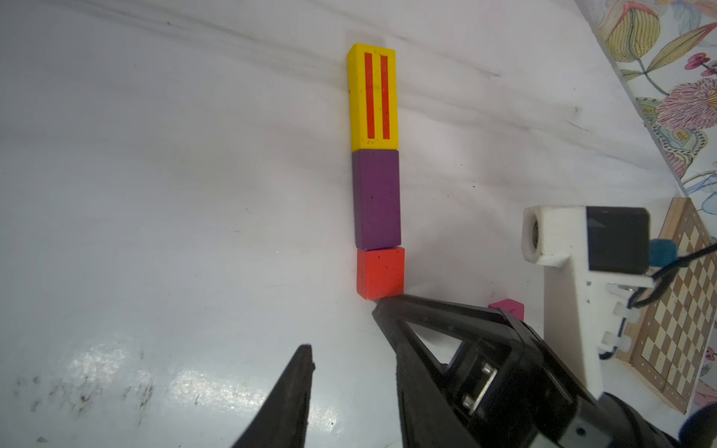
| the purple block at x=376, y=198 maximum length | 58 mm |
| the purple block at x=376, y=198 camera distance | 159 mm |
| the red block at x=379, y=279 span across | 31 mm |
| the purple block at x=376, y=198_width | 30 mm |
